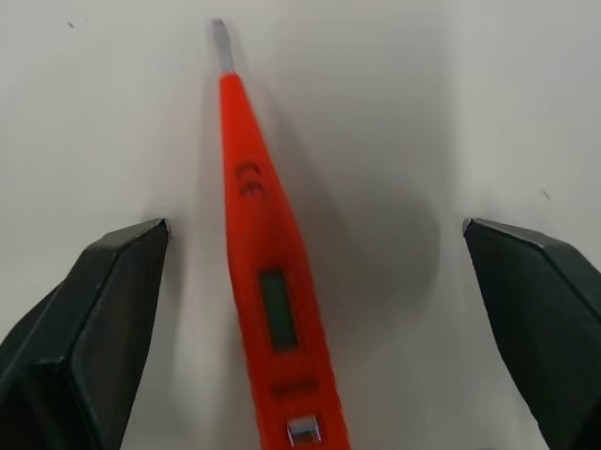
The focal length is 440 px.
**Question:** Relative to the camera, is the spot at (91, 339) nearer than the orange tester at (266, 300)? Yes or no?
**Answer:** yes

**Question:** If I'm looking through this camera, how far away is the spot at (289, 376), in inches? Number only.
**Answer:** 3.4

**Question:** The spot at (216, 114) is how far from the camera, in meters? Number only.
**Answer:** 0.107

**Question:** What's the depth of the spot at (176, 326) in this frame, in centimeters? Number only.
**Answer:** 9.6

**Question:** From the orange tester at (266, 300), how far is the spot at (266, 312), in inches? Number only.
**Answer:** 0.1

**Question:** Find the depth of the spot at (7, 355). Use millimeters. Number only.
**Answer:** 59

